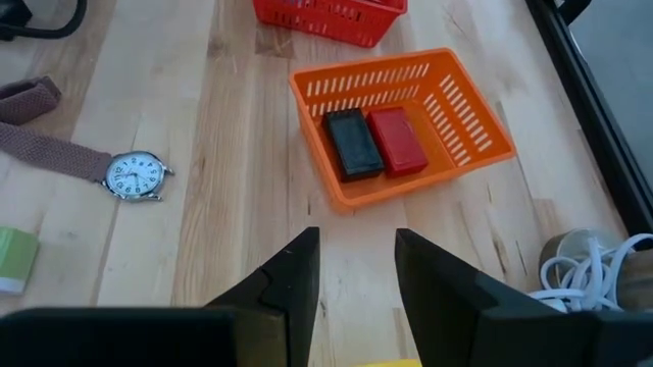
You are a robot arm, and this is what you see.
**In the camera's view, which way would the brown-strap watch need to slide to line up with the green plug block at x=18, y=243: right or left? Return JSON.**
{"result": "left"}

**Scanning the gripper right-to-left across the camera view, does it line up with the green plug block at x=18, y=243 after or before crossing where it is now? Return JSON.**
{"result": "after"}

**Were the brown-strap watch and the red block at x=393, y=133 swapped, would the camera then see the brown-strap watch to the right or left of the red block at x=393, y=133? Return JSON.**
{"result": "right"}

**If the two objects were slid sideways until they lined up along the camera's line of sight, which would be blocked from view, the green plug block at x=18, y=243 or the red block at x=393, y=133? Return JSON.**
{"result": "the red block"}

